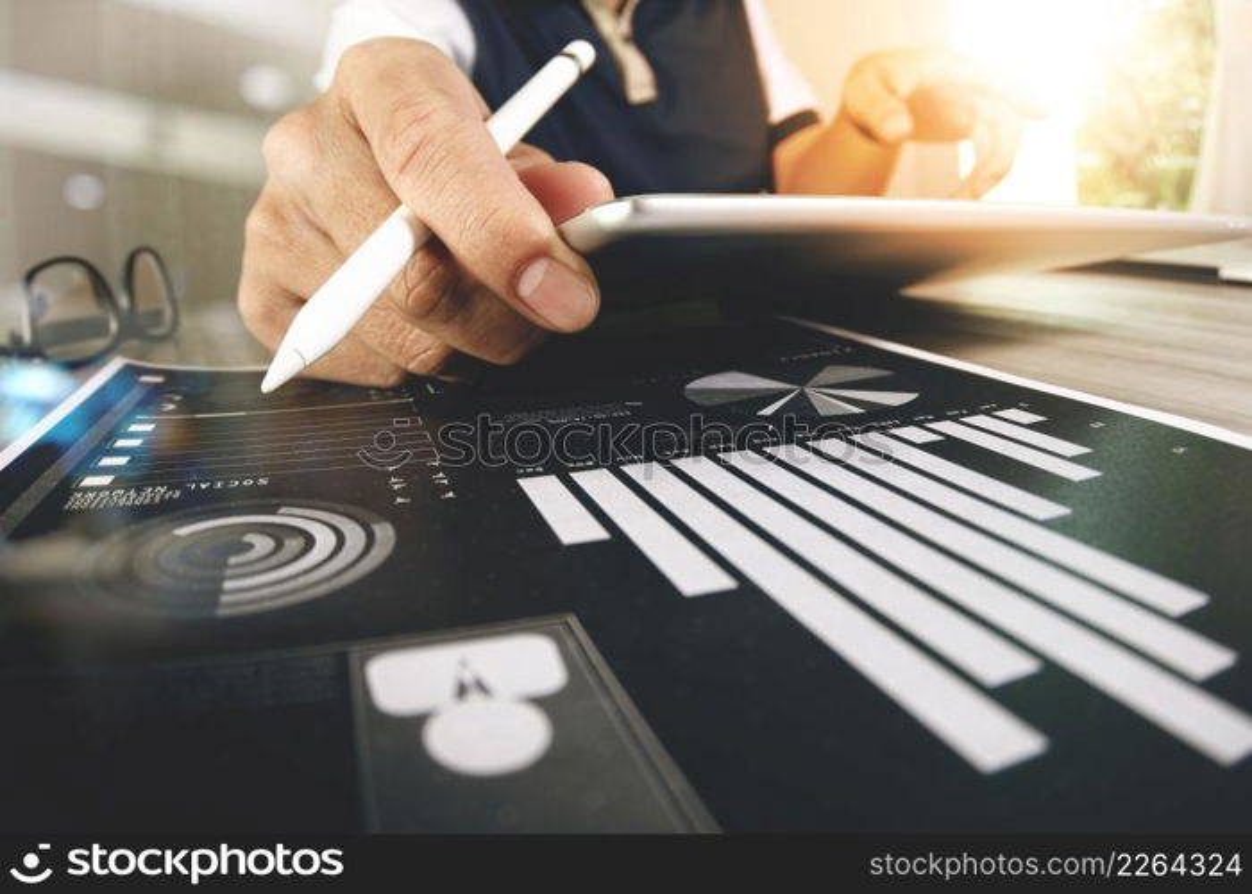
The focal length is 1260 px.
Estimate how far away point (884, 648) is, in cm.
25.2
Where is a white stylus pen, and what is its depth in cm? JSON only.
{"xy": [408, 231], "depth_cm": 39.7}
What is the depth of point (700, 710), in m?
0.240
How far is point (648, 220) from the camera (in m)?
0.339
